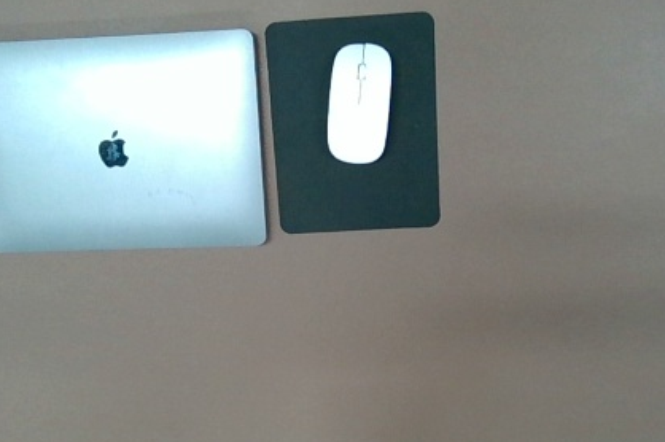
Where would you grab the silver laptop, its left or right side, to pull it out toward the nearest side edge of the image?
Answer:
left
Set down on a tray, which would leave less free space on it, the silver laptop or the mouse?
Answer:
the silver laptop
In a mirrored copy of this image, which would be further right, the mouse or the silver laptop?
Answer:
the silver laptop
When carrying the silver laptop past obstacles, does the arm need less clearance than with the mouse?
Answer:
no
